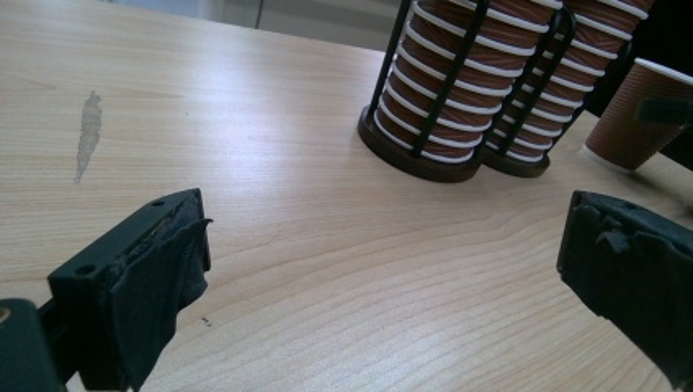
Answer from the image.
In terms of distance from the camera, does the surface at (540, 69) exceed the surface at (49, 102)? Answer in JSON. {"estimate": true}
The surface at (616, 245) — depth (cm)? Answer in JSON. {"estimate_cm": 7}
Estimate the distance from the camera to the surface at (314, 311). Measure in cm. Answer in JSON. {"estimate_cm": 15}
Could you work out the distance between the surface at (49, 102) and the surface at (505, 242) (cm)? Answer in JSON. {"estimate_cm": 29}
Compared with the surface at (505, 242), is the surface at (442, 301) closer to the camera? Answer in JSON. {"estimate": true}
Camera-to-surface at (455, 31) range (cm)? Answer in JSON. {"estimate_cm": 21}
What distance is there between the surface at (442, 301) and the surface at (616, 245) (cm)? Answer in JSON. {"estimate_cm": 11}
